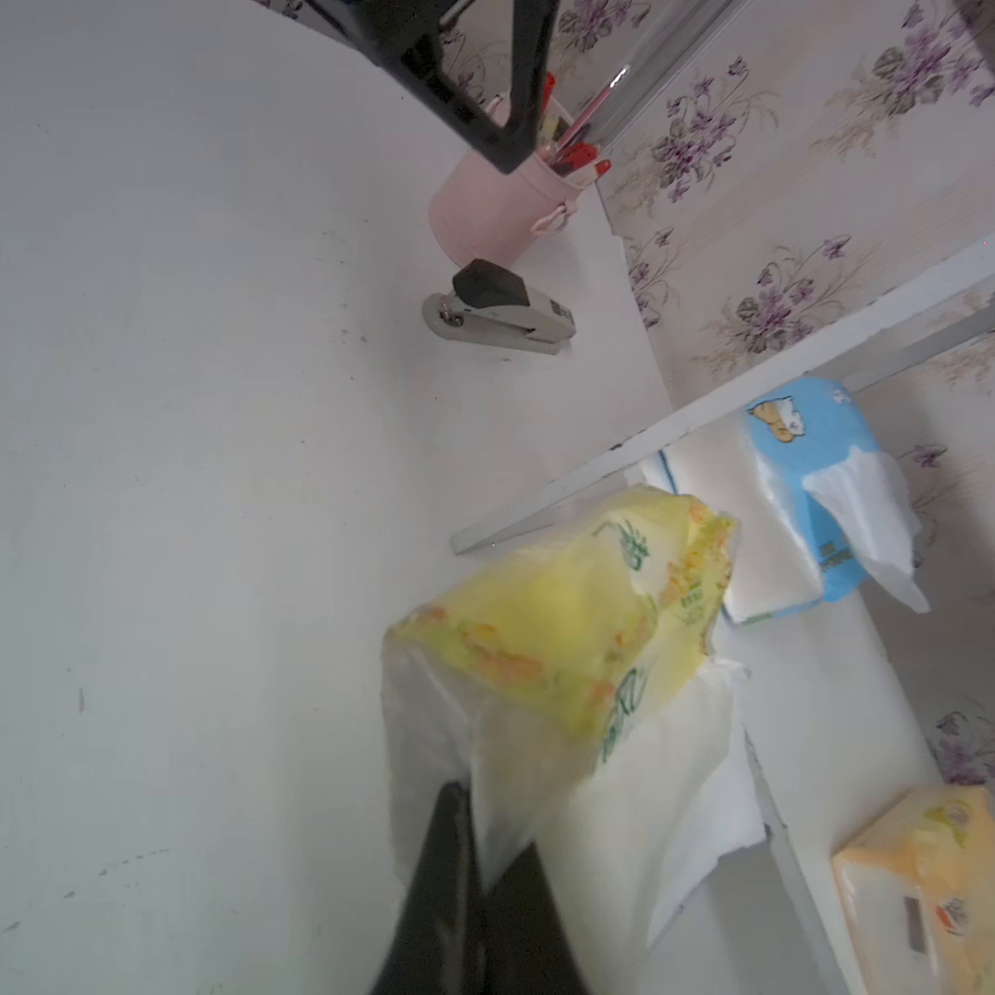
> Along its longest axis, how long is the stapler at pixel (497, 313)?
Options: 8.9 centimeters | 13.1 centimeters
13.1 centimeters
> Compute the depth of the pink pen cup at pixel (491, 212) in camera coordinates.
Options: 83.7 centimeters | 46.5 centimeters
46.5 centimeters
> The stapler at pixel (497, 313) — how wide is it in reality?
Options: 6.6 centimeters | 10.7 centimeters
6.6 centimeters
